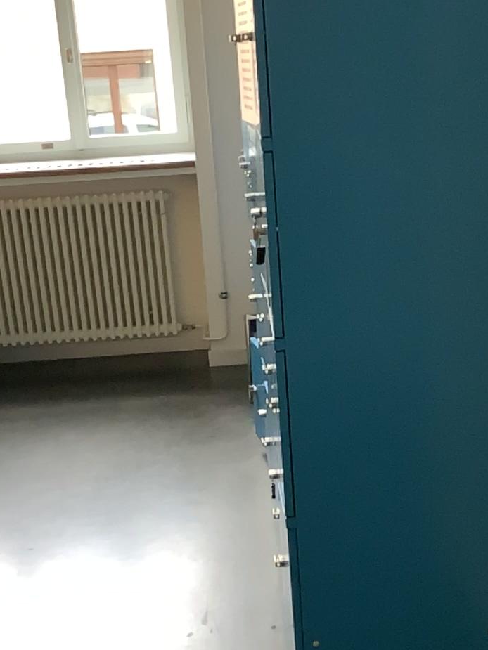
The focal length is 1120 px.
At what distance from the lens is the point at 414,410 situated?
8.04 ft

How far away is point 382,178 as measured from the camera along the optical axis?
2.33 m

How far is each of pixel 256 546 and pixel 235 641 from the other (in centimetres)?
58

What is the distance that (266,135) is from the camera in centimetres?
234

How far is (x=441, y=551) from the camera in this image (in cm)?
254

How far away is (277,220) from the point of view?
2362 millimetres

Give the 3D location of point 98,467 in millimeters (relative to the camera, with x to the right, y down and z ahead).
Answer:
(-553, 543, 4257)

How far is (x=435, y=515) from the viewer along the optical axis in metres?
2.51

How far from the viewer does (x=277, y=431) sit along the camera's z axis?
8.08 feet

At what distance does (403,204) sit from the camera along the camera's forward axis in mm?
2342

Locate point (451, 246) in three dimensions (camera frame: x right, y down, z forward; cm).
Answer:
(44, -16, 236)

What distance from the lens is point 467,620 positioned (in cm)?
259

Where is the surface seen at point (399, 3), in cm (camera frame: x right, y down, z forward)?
(31, -63, 225)
